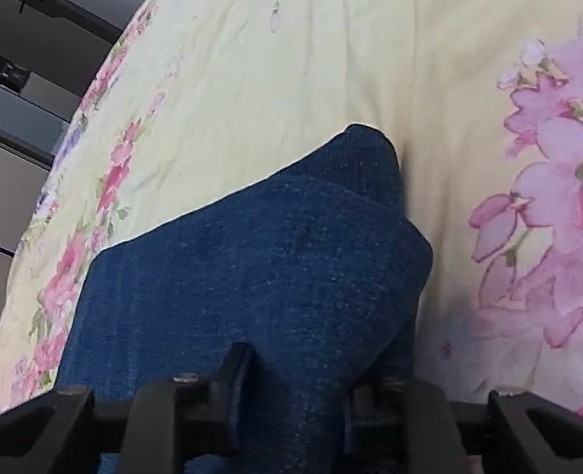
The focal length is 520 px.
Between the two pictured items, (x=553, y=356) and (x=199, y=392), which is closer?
(x=199, y=392)

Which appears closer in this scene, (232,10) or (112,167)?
(232,10)

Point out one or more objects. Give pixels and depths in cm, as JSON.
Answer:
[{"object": "pants", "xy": [273, 262], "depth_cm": 14.2}, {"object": "bedspread", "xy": [444, 39], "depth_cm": 21.7}]

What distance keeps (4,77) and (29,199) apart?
2.799 metres

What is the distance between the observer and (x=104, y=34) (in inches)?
93.99

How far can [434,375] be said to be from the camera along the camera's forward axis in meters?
0.159

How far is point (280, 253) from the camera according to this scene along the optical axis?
5.62 inches

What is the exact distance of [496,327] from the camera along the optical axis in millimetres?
148

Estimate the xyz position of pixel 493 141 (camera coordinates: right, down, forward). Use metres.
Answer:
(0.072, -0.034, 0.176)

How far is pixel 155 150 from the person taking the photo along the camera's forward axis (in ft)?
1.759

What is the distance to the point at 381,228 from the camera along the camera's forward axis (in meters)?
0.138

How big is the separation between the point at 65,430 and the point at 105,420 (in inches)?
0.54

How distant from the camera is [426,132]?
208mm

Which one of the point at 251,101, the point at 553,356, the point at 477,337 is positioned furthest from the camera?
the point at 251,101

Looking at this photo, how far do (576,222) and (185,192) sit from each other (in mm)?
329

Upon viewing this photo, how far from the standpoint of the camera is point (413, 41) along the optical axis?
23.7 cm

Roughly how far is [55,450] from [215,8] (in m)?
0.612

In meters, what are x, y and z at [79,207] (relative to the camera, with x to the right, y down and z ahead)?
(-0.322, -0.044, 0.750)
